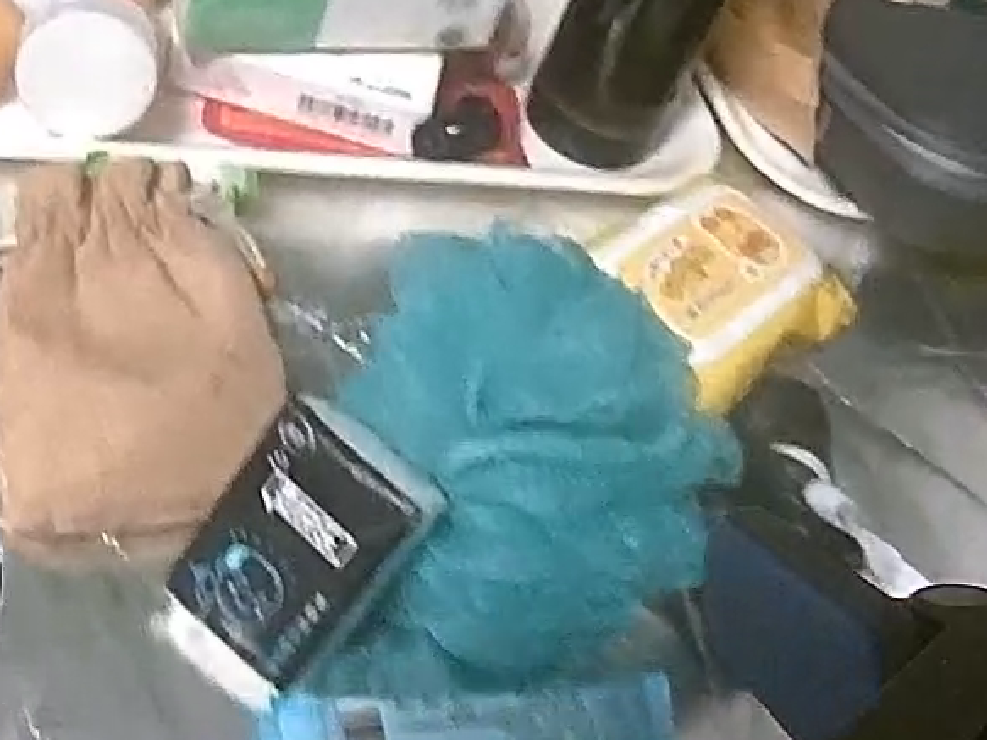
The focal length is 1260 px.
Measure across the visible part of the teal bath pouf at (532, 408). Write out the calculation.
Actual size ~ 13.3 cm
Endpoints: (489, 235), (597, 662)
Size in pixels = sqrt((597 - 489)**2 + (662 - 235)**2) = 440 px
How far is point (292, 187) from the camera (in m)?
0.509
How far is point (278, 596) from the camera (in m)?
0.336
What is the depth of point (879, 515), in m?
0.463
